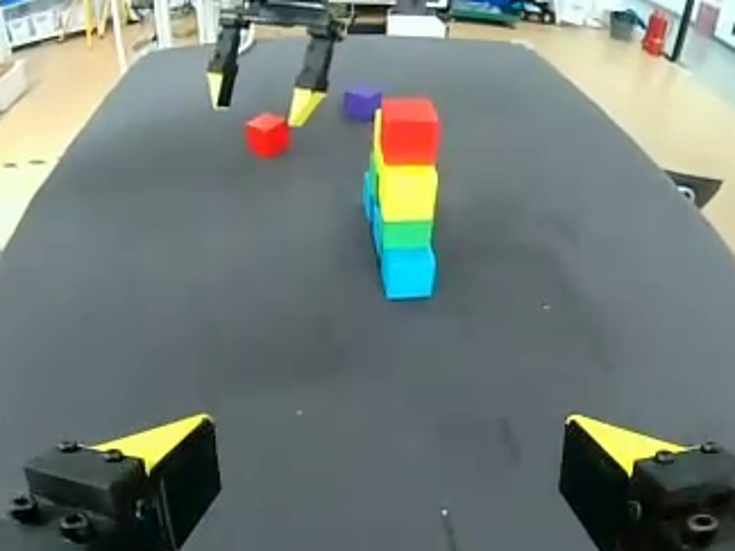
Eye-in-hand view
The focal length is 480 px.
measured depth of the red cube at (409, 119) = 25.7 cm.
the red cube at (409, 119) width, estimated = 3.1 cm.
